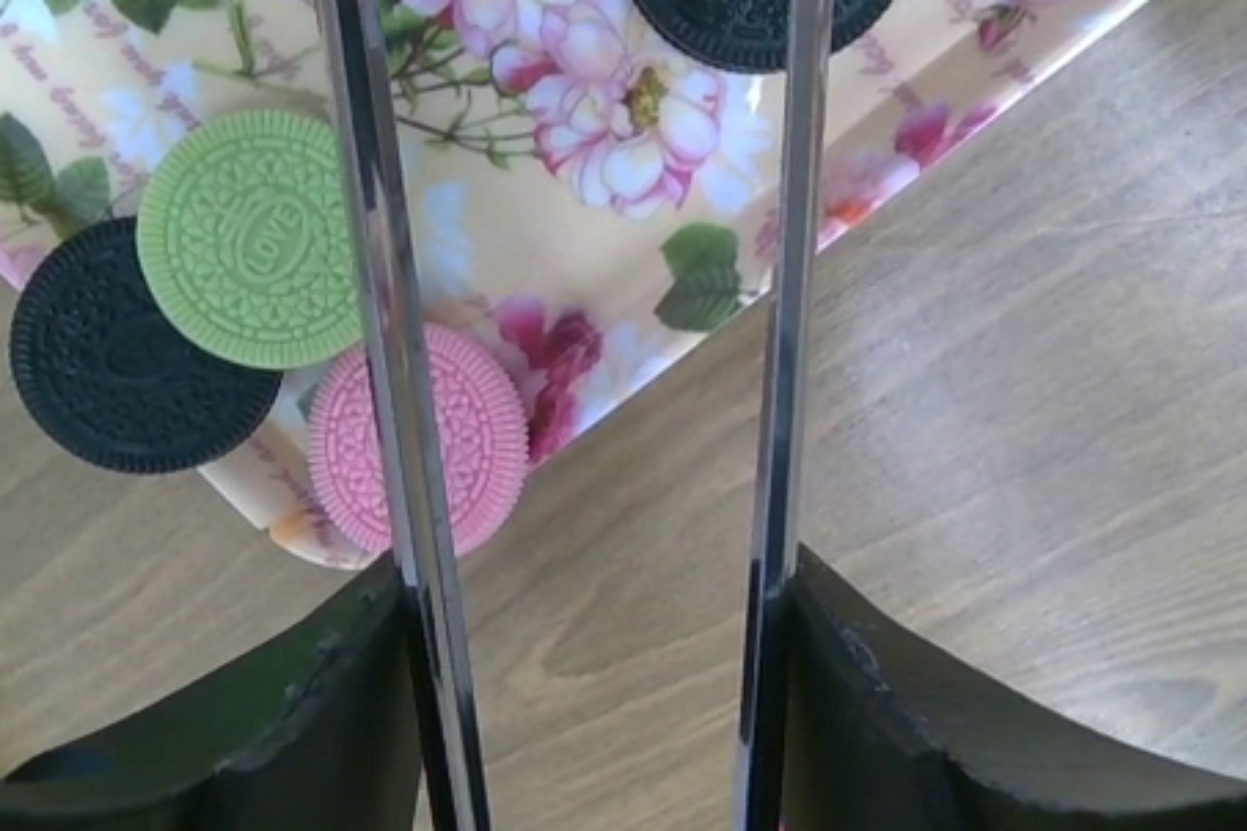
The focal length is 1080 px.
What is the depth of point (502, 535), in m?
0.23
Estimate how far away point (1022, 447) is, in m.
0.21
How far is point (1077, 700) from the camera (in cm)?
22.5
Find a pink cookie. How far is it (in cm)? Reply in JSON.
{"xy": [480, 419], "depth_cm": 19.4}
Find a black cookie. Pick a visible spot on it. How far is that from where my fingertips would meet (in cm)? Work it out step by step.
Where the fingertips would meet: at (596, 562), depth ~ 14.9 cm
Black cookie: at (108, 378), depth ~ 18.9 cm
Forward = object depth - fingertip depth = 18.9 - 14.9 = 4.0 cm
Right of the fingertips ~ -8.6 cm
Down from the fingertips ~ -2.8 cm
Straight-line distance = sqrt(forward**2 + right**2 + down**2) = sqrt(4.0**2 + (-8.6)**2 + (-2.8)**2) = 9.9 cm
